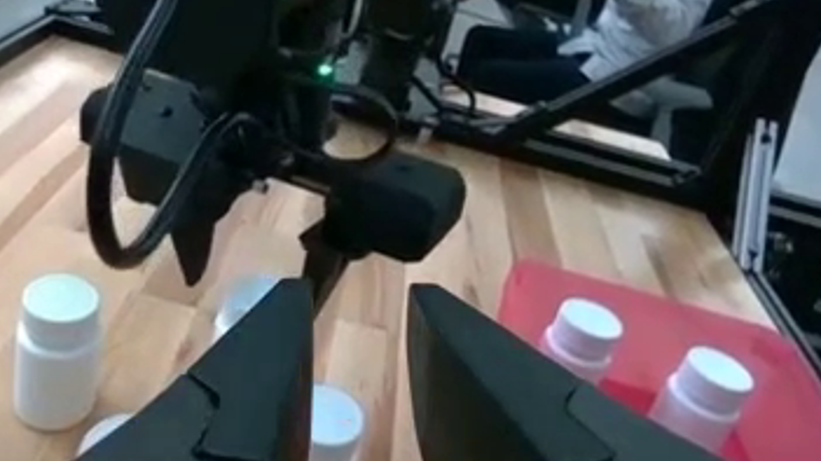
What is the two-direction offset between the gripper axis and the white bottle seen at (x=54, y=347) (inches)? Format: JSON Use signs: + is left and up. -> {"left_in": 4.9, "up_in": -5.2}
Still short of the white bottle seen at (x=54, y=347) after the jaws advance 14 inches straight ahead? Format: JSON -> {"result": false}
